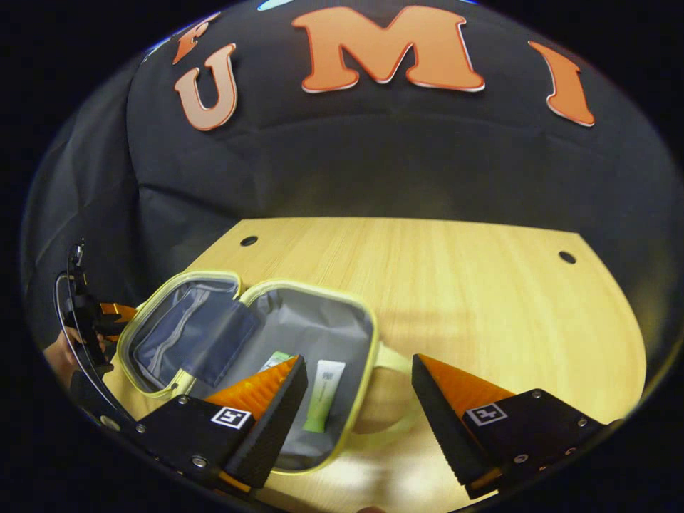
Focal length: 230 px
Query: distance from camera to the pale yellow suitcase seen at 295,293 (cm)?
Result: Around 31.4 centimeters
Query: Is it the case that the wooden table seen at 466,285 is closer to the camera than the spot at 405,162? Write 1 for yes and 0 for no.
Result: 1
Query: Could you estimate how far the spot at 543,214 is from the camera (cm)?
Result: Around 45.0 centimeters
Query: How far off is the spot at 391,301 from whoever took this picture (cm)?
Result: Around 36.8 centimeters
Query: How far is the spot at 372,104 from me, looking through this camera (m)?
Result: Around 0.385 meters
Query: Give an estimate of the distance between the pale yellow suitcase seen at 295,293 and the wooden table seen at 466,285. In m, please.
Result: Around 0.297 meters
